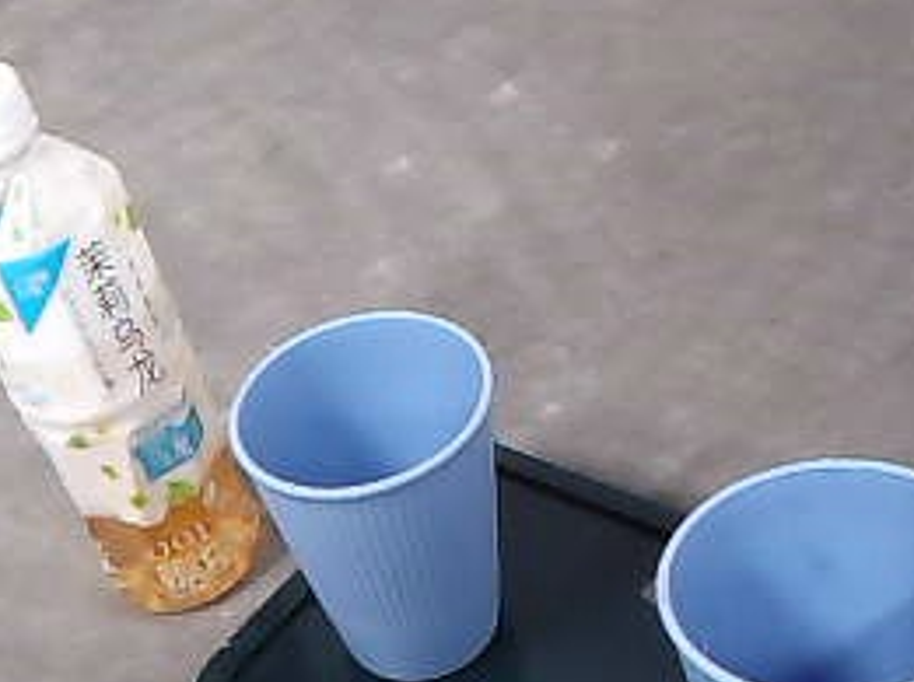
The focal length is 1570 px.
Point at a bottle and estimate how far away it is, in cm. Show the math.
Pixel: (36, 236)
Opposite edges: (0, 376), (166, 293)
Size in pixels = √((166 - 0)² + (376 - 293)²) = 186 px
True size ≈ 6.2 cm
Distance from the camera = focal length × true size / size in pixels = 1570 × 6.2 / 186 = 52.3 cm
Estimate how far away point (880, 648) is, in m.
0.446
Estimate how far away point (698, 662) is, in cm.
38.7
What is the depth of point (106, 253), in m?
0.503
